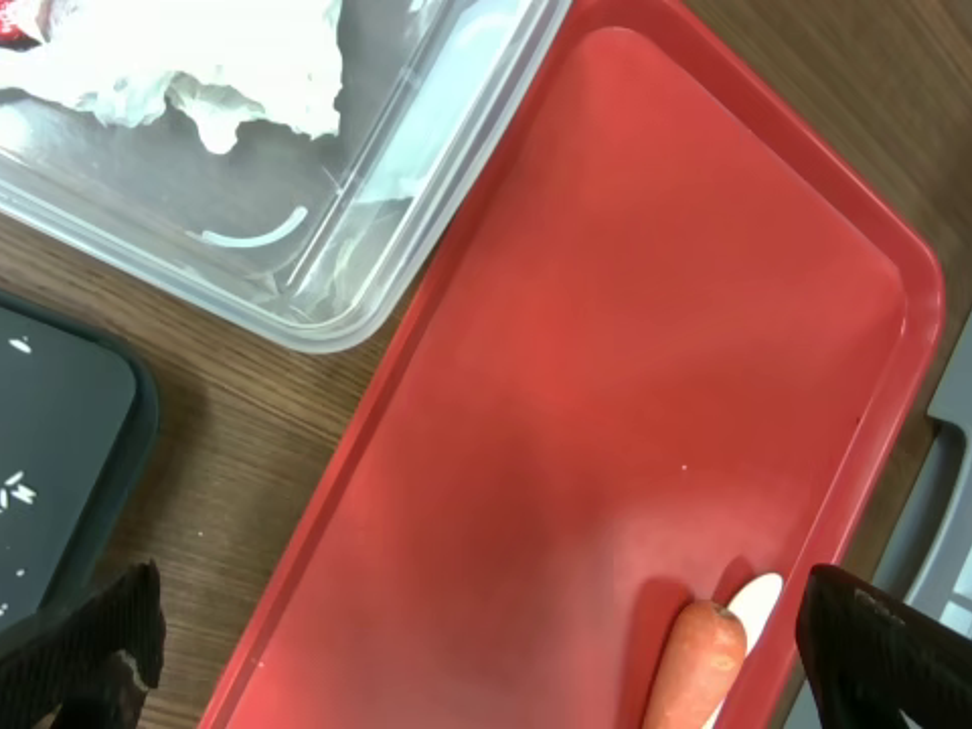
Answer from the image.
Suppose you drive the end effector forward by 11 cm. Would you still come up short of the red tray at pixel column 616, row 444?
yes
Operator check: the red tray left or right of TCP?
right
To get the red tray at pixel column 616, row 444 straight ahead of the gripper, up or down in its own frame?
down
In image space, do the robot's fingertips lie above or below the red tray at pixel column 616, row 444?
below
